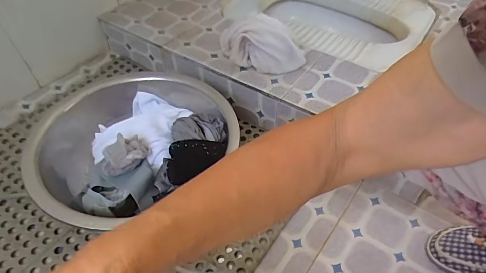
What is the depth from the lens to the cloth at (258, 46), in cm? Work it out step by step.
Edges: (222, 50), (302, 50)
Real size parallel to the image plane ~ 16.3 cm
Size in the image = 302 - 222 = 80 px
Focal length ~ 330 px
Depth = focal length * real size / size in the image = 330 * 16.3 / 80 = 67.2 cm
